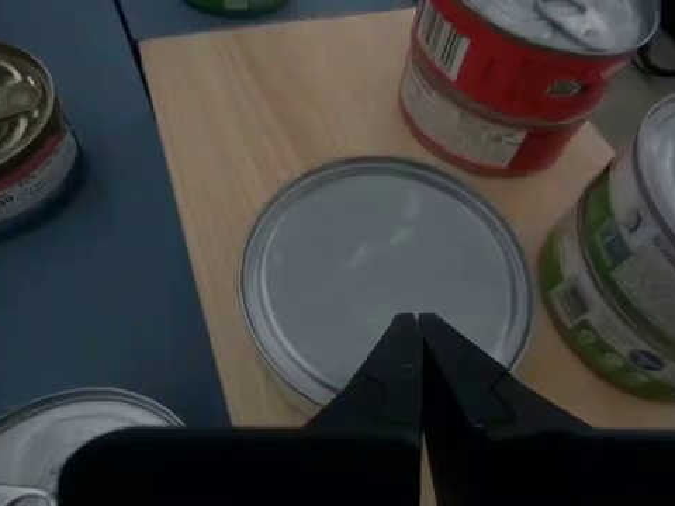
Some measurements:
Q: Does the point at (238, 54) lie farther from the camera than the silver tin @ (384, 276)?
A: yes
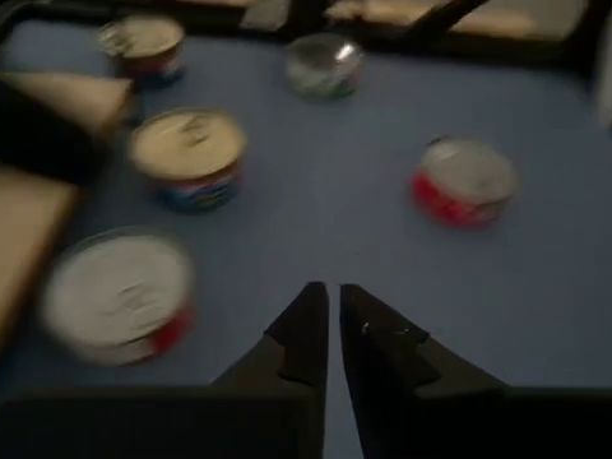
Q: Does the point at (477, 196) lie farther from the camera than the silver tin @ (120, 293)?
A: yes
